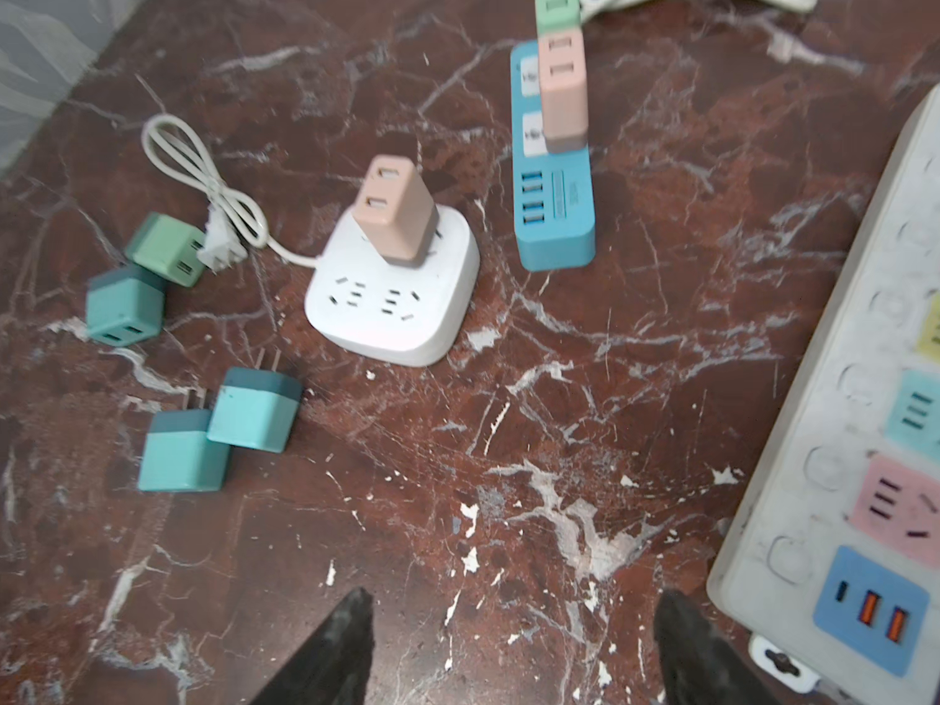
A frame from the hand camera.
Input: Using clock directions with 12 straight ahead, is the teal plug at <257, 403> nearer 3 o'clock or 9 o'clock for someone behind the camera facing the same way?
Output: 9 o'clock
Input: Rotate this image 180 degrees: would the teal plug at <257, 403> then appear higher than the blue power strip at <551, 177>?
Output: yes
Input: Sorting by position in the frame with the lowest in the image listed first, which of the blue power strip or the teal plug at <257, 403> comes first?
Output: the teal plug
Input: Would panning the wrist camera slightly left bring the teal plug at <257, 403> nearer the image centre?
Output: yes
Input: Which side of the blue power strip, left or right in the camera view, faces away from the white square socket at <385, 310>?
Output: right
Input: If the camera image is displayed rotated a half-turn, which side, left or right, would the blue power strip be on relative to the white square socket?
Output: left
